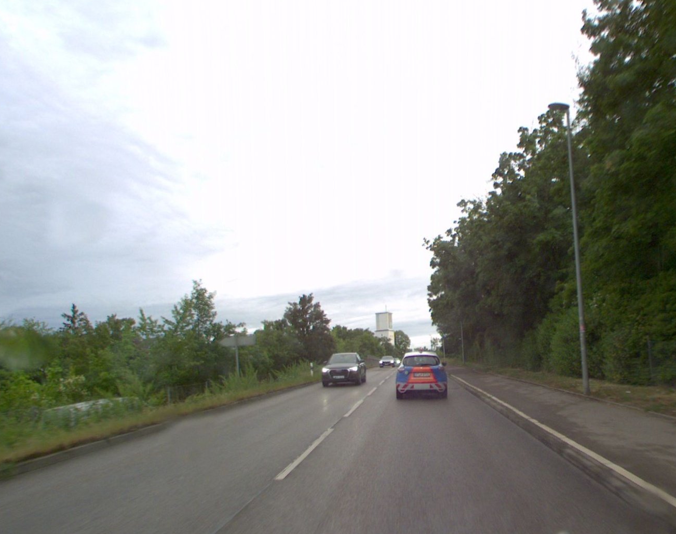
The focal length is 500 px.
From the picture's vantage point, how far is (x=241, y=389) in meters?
19.8

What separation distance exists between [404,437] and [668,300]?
9.21m

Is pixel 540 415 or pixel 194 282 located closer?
pixel 540 415

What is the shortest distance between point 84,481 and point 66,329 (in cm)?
7260

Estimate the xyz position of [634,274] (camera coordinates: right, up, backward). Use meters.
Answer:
(9.68, -0.16, -15.36)

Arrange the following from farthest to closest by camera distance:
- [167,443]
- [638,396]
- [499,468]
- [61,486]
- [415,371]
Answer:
[415,371] > [638,396] > [167,443] > [61,486] > [499,468]

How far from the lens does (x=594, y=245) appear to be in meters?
15.8

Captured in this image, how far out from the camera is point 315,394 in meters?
19.4

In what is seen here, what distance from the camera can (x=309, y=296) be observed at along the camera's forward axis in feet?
137

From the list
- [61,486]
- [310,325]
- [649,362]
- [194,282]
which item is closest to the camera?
[61,486]

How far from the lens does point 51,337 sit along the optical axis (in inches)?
2589

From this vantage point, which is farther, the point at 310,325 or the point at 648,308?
the point at 310,325

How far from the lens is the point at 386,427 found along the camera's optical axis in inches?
383

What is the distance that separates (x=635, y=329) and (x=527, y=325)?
2016 cm

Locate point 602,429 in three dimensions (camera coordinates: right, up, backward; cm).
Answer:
(436, -260, -750)

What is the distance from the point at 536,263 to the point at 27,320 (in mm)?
62754

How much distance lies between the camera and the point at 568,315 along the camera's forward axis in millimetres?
17878

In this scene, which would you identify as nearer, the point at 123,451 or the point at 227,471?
the point at 227,471

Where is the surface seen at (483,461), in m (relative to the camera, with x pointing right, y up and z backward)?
(1.99, -2.60, -6.36)

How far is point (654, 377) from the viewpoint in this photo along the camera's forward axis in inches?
488

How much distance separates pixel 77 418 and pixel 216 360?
20335 millimetres

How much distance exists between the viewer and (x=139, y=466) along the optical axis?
289 inches

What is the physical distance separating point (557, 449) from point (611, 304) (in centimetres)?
1071
